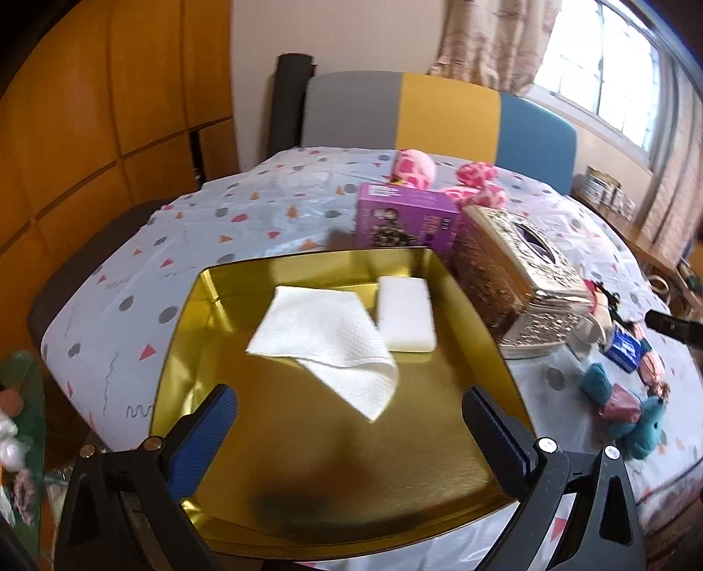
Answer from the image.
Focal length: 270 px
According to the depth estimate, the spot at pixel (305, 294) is 309 millimeters from the camera.
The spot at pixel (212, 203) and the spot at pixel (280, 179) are 172 millimeters apart.
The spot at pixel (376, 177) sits 618 millimeters from the camera.
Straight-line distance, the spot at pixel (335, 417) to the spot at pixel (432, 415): 85 millimeters.
